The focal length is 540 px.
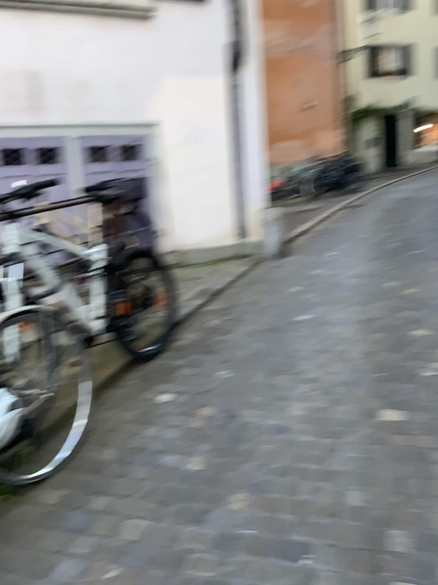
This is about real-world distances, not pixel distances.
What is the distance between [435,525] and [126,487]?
1146 millimetres

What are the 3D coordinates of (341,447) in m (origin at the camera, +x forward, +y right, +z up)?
(2.36, 0.53, -0.67)

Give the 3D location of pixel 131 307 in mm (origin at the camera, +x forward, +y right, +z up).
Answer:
(3194, -516, -86)

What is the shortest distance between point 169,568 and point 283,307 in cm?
289

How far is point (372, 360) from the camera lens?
326cm

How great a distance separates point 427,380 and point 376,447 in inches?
31.0

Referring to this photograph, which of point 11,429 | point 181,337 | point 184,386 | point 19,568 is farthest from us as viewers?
point 181,337

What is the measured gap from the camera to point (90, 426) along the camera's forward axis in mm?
2657

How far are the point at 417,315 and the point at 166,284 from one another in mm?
1879

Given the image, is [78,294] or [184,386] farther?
[184,386]

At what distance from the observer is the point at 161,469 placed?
7.47ft

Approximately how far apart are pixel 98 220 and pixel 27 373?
1.21 metres

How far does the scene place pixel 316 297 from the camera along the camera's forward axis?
4.66 metres

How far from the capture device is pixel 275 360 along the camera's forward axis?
132 inches

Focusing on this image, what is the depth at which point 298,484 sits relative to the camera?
6.95ft

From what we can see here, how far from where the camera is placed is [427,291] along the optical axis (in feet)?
14.8

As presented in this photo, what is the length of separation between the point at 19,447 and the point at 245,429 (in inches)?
40.0

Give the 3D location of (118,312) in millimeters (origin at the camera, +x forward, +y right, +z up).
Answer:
(3050, -564, -111)

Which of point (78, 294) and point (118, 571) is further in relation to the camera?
point (78, 294)

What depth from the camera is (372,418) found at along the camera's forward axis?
2579 millimetres

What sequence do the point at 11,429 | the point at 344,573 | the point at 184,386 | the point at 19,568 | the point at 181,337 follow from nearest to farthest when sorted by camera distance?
the point at 344,573 < the point at 19,568 < the point at 11,429 < the point at 184,386 < the point at 181,337

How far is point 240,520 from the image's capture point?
1.94m
